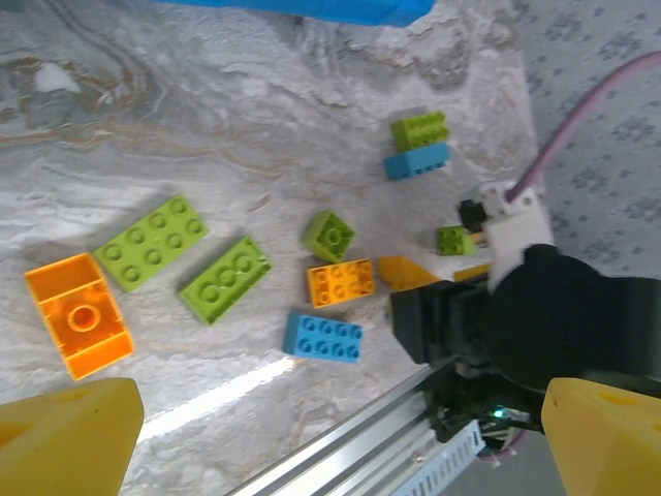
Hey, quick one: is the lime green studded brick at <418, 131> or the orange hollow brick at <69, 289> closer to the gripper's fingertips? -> the orange hollow brick
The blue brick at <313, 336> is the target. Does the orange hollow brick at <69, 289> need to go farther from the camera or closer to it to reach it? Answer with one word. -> farther
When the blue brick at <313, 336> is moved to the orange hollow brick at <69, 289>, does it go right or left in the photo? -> left
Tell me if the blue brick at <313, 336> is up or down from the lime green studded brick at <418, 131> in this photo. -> down
